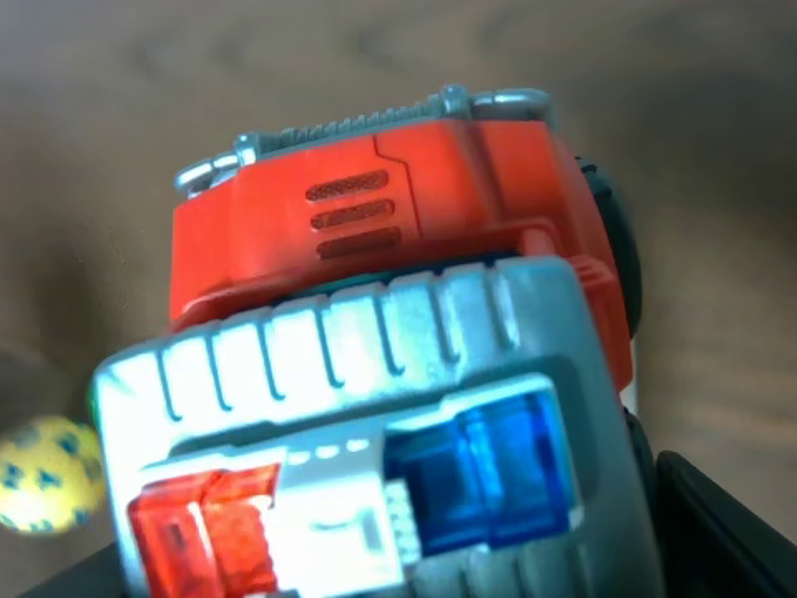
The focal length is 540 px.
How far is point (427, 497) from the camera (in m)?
0.061
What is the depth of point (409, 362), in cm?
6.5
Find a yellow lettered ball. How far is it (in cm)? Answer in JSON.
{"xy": [42, 472], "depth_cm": 30.6}
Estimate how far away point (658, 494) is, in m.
0.088
